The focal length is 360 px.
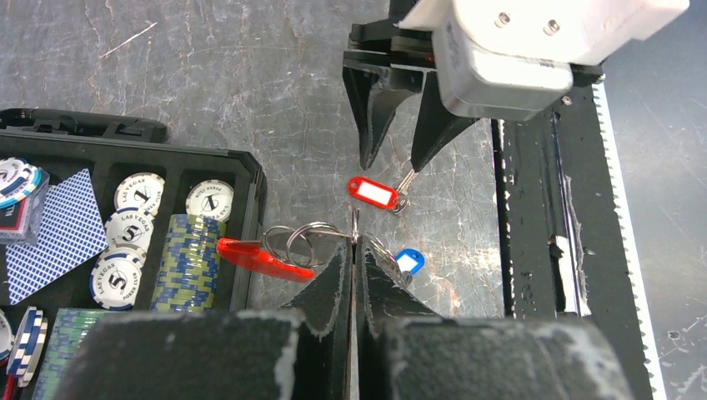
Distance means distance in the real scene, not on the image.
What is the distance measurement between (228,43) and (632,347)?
485mm

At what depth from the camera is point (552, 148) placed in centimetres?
37.4

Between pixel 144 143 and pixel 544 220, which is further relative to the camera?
pixel 544 220

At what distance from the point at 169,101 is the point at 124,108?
0.042 m

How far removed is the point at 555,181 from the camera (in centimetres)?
36.1

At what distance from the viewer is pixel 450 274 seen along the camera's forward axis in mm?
321

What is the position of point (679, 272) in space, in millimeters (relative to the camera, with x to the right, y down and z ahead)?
(303, 67, 337)

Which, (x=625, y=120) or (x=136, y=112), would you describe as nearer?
(x=136, y=112)

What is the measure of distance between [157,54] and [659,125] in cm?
55.0

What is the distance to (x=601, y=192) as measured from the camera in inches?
14.15

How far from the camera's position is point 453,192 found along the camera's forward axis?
0.349 metres

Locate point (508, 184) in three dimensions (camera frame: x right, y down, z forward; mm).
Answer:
(147, -16, 356)

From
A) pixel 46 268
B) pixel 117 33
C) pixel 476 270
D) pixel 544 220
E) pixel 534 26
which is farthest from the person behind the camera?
pixel 117 33

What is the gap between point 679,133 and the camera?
394mm

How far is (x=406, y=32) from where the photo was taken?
0.566ft

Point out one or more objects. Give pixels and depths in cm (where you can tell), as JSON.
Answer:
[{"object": "keyring", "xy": [296, 242]}, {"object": "blue-headed key", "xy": [408, 261], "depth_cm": 31.3}]

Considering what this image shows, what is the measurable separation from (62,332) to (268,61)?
0.967 feet

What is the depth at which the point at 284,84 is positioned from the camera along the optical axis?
375mm
